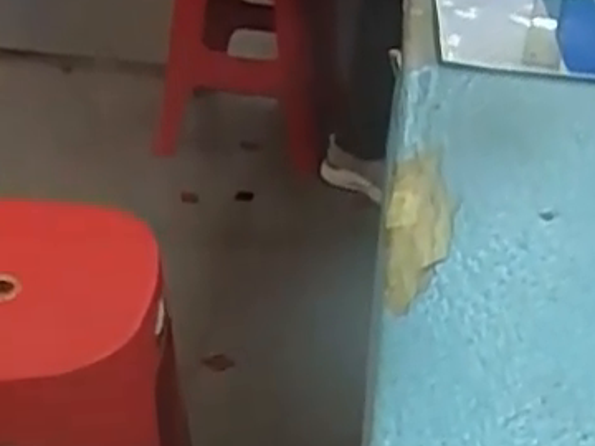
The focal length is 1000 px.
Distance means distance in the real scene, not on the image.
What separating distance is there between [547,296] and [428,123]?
22.0cm

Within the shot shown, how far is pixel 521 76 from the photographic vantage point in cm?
80.9

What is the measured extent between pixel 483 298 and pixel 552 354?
55 mm

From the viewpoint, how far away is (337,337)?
159.8cm

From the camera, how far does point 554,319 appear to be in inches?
20.42

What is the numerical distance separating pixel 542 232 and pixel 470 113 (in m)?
0.173

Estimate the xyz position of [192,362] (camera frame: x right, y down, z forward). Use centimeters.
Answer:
(-16.4, 22.2, 161.1)

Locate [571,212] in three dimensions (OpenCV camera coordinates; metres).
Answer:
(0.173, -0.007, 0.615)

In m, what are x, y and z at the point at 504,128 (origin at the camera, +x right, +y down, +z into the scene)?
(0.151, -0.070, 0.716)

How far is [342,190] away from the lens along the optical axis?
203.3 centimetres

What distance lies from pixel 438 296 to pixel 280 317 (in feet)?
3.647

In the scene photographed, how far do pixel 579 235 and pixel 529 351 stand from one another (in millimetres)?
127

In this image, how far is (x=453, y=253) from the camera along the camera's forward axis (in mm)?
566

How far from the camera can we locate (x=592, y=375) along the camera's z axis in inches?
18.78

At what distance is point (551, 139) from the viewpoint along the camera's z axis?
2.294ft

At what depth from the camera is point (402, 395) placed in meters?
0.456

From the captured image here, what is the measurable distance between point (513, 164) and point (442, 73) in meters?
0.149

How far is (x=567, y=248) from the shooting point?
58.0cm
